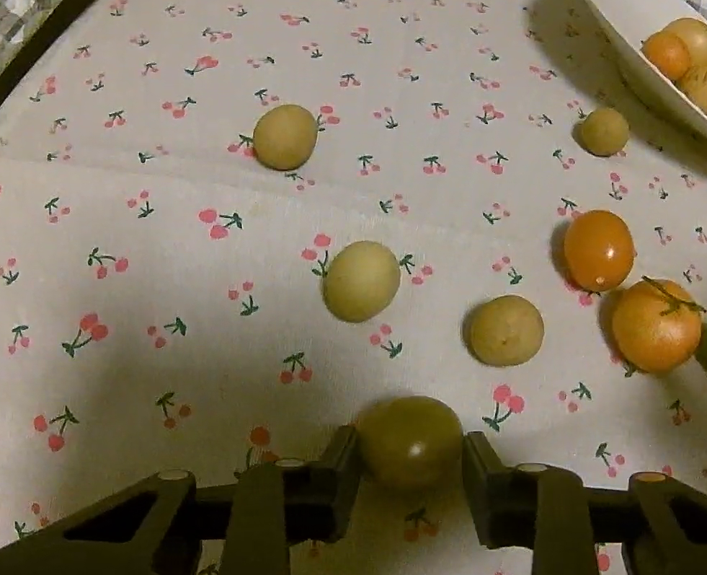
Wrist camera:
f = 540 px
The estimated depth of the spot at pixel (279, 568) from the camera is 3 inches.
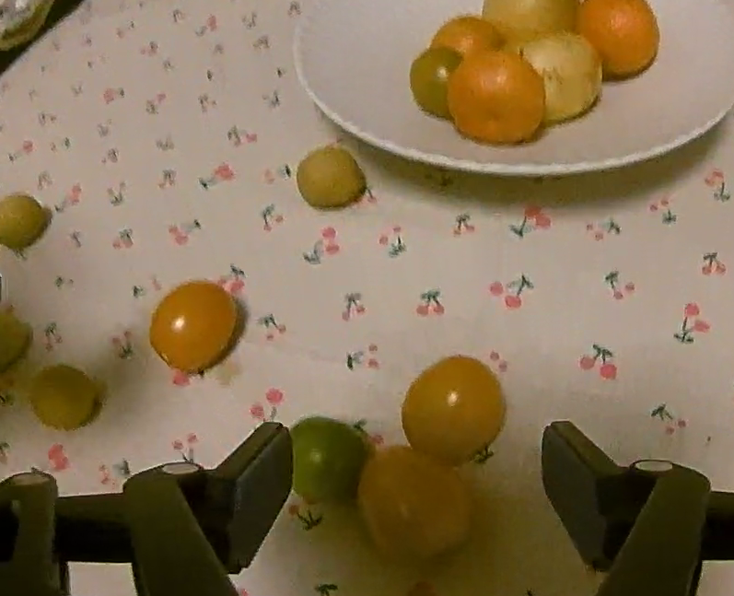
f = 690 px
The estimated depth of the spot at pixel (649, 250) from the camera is 10 inches.
